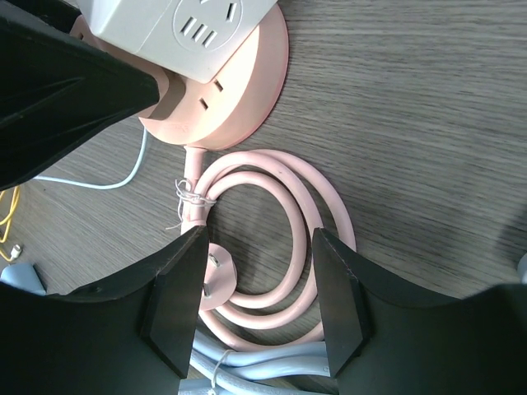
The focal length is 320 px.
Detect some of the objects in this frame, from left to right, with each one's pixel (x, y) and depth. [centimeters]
white power adapter: [193, 39], 13.5 cm
light blue cable: [202, 344], 18.8 cm
pink extension cord: [299, 206], 16.8 cm
light blue cable: [302, 365], 14.6 cm

